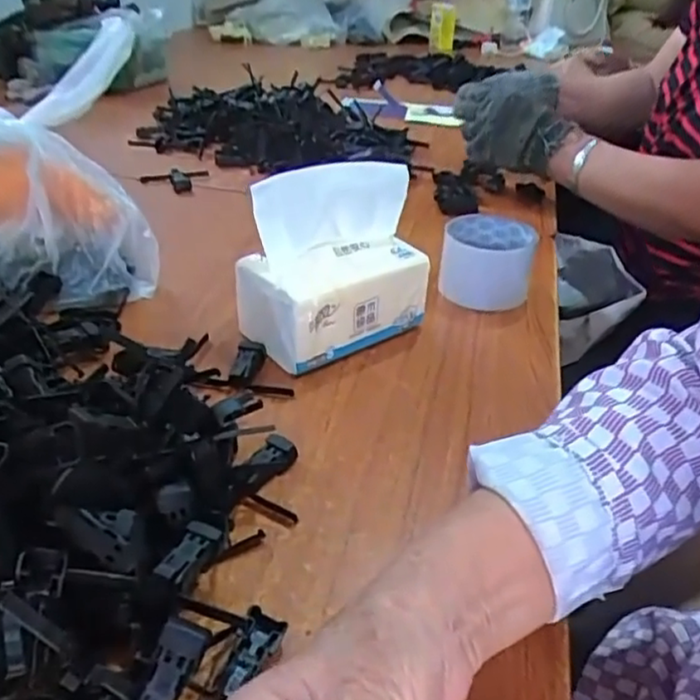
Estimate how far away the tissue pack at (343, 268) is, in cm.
53.4
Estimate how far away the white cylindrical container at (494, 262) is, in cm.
63.0
